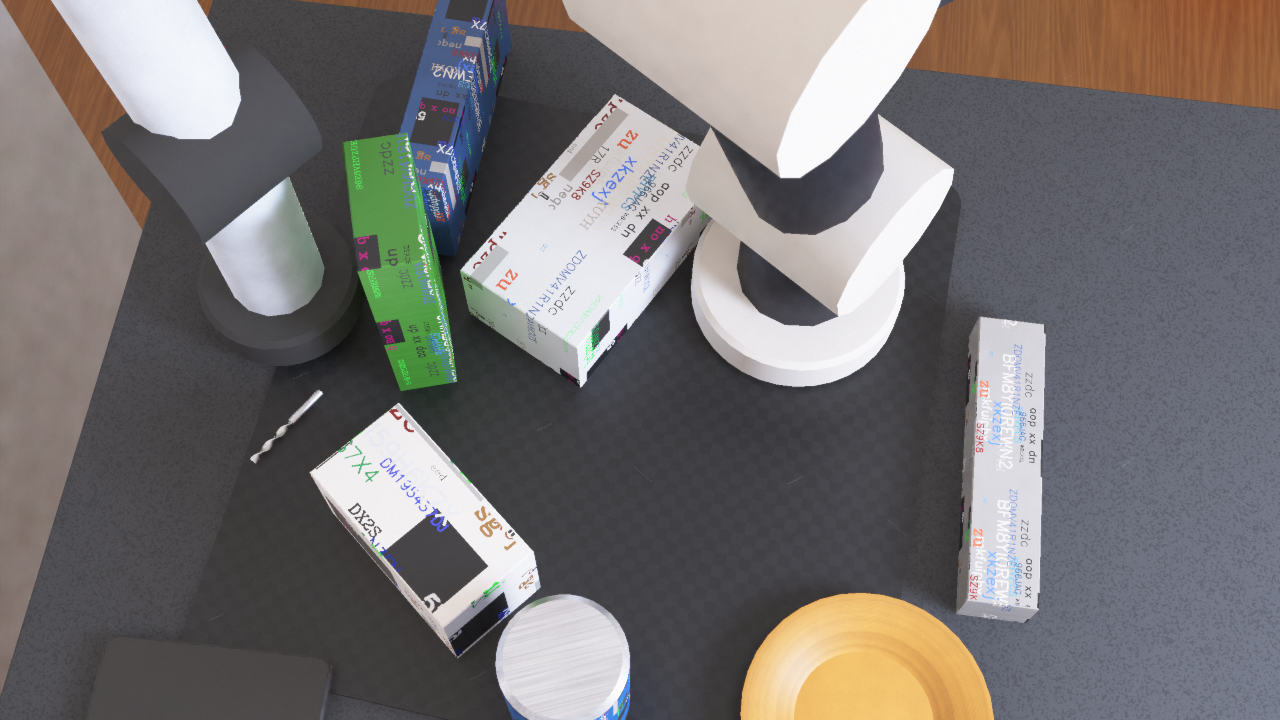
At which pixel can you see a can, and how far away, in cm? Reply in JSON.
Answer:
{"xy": [564, 662], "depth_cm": 81.0}

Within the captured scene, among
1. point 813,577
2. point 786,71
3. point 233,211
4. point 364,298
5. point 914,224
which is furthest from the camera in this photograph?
point 364,298

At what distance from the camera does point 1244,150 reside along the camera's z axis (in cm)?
107.9

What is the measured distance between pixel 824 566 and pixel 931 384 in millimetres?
149

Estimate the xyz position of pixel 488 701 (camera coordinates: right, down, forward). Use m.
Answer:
(-0.093, 0.210, 0.910)

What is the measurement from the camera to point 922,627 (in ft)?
3.002

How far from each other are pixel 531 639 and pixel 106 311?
0.842 m

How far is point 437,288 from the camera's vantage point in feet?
3.059

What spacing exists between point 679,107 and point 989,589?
1.372 feet

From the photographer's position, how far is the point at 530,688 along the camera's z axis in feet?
2.638

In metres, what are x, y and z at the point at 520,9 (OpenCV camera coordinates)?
(-0.156, -0.458, 1.933)

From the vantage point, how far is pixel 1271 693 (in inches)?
36.13

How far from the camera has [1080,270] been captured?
103.8 centimetres

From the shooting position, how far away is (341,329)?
99.4 cm

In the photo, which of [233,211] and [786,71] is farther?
[233,211]

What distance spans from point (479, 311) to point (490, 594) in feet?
0.713

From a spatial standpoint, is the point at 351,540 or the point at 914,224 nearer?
the point at 914,224

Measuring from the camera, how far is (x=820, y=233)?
842 millimetres
